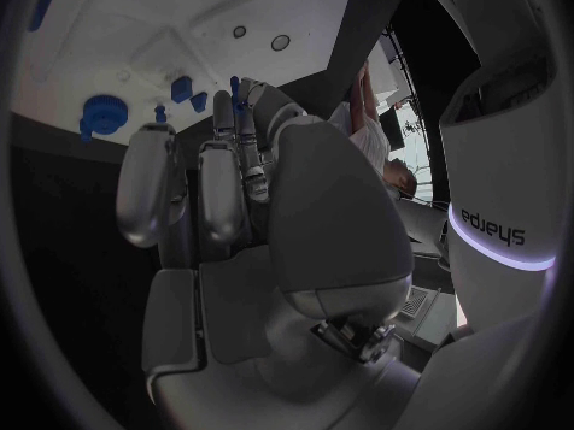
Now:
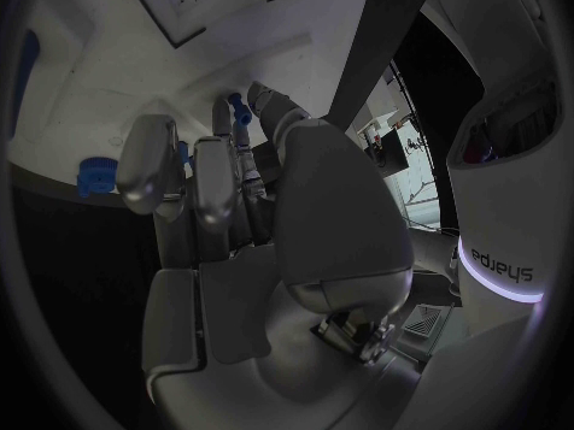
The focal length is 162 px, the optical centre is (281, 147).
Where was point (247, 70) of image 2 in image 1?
[254, 3]
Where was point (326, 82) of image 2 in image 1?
[325, 30]
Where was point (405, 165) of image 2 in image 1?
[402, 145]
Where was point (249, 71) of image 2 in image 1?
[255, 5]
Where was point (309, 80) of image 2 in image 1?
[309, 24]
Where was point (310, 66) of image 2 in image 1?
[311, 9]
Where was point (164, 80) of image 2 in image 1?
[178, 7]
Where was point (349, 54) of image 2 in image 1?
[347, 4]
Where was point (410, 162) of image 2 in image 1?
[407, 142]
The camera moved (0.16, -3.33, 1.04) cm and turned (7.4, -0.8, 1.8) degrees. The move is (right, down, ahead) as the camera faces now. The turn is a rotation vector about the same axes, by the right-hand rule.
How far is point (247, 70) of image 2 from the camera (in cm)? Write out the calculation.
Match in image 1: (254, 3)
Lens distortion: too large to triangulate
Estimated depth ≈ 11.5 cm
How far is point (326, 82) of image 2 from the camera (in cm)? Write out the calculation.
Match in image 1: (325, 30)
Lens distortion: too large to triangulate
Estimated depth ≈ 18.3 cm
